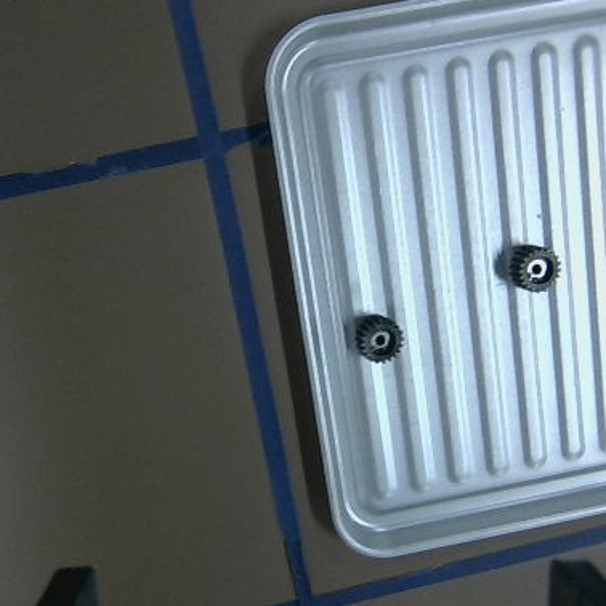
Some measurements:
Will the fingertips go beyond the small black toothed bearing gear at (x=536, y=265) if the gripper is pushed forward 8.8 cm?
No
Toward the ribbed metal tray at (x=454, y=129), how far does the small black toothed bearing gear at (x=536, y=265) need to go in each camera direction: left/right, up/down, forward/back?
4.3 cm left; 6.2 cm up; 1.4 cm back
